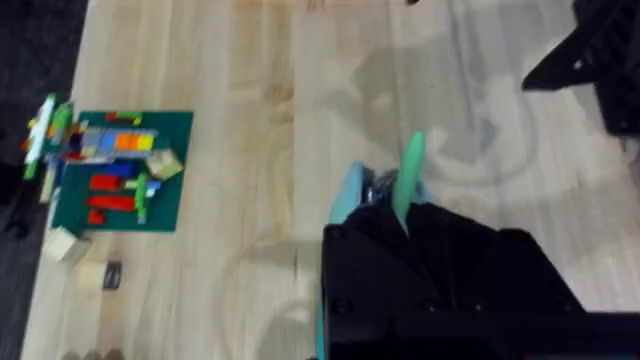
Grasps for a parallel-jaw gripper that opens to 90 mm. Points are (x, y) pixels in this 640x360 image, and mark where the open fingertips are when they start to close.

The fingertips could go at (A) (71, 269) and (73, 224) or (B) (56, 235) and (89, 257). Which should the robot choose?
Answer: B

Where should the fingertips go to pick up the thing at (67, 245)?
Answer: [[55, 224], [83, 273]]

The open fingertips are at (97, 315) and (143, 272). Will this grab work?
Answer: No

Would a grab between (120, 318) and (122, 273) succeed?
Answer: No

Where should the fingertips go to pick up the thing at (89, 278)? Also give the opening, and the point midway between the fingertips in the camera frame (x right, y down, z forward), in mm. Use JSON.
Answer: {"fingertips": [[99, 299], [113, 252]], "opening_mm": 54, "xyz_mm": [-246, 107, 425]}

